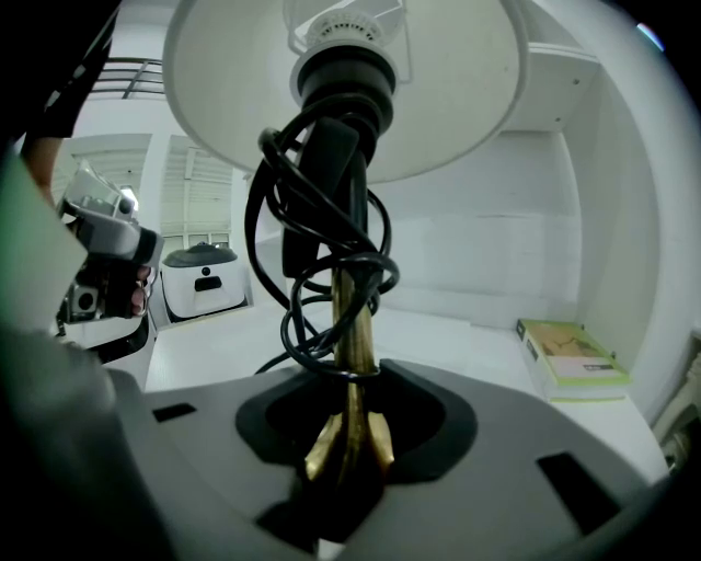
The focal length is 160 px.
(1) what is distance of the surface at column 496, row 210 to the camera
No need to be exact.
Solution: 0.31 meters
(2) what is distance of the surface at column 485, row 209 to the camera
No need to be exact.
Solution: 0.32 meters
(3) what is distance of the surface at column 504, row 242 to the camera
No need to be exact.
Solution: 0.31 meters
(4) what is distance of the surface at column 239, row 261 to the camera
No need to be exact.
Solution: 0.99 meters
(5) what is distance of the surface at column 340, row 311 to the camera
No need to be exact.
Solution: 0.09 meters
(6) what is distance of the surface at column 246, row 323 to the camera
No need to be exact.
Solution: 0.43 meters
